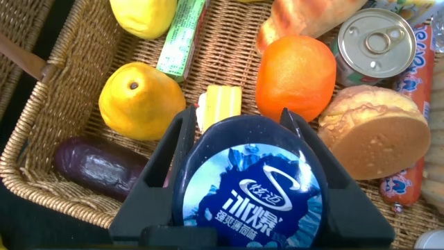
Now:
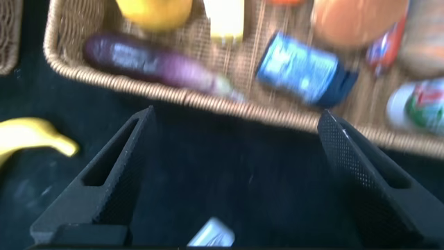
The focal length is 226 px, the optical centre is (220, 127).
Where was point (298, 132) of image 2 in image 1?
out of view
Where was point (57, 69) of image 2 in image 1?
[8, 186]
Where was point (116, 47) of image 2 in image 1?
[89, 159]
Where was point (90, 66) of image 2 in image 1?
[57, 176]
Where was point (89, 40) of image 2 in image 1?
[62, 146]
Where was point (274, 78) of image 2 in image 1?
hidden
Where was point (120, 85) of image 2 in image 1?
[79, 213]
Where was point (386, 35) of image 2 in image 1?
[404, 171]
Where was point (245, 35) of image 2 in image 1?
hidden
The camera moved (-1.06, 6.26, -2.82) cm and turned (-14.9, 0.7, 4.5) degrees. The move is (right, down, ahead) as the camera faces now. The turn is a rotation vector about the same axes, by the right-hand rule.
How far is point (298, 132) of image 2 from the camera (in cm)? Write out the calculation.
Same point in image 1: out of view, so can't triangulate
Depth: about 25.5 cm
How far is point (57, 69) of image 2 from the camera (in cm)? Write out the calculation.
Same point in image 1: (8, 186)
Lens distortion: small
Corrected for the turn = (8, 186) rotated by (14.9, -0.7, -4.5) degrees = (15, 142)
Parallax in y = 142 - 69 = 73 px
Pixels from centre = 142 - 127 = 15 px
Depth = (focal length * move down - pixels from centre * move ahead) / parallax = (226 * 6.26 - 15 * (-2.82)) / 73 = (1414.76 - (-42.3)) / 73 = 1457.06 / 73 = 20.0 cm
